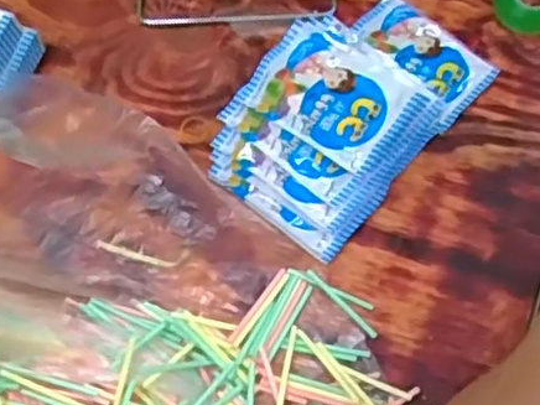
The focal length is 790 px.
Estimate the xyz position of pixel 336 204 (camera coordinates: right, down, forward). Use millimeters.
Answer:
(43, 2, 508)

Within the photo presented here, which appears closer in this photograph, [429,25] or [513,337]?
[513,337]

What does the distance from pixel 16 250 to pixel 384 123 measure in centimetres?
24.3

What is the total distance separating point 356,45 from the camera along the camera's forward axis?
548mm

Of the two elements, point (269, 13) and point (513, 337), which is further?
point (269, 13)

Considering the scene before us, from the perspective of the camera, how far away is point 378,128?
507 mm

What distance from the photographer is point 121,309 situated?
505mm

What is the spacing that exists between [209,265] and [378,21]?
8.74 inches

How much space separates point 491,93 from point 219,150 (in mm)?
196

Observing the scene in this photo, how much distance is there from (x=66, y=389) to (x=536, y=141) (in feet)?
1.166

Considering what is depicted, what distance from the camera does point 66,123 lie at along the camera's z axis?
0.451 metres

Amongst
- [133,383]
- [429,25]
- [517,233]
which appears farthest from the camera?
[429,25]

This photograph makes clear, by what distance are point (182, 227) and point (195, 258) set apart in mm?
24

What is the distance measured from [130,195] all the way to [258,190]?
0.269 ft

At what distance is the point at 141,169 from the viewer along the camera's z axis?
0.513m

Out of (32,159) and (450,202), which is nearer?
(32,159)

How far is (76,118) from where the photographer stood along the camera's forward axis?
453 mm

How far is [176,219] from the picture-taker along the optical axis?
51.5cm

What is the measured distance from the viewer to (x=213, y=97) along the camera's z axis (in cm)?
57.5

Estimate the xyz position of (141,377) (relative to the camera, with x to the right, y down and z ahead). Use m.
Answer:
(-0.077, 0.105, 0.475)

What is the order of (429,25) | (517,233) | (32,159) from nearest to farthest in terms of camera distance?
(32,159) < (517,233) < (429,25)

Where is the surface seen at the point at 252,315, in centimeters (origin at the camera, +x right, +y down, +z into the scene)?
(-1.1, 7.2, 50.1)

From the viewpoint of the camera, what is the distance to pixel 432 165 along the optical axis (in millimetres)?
552
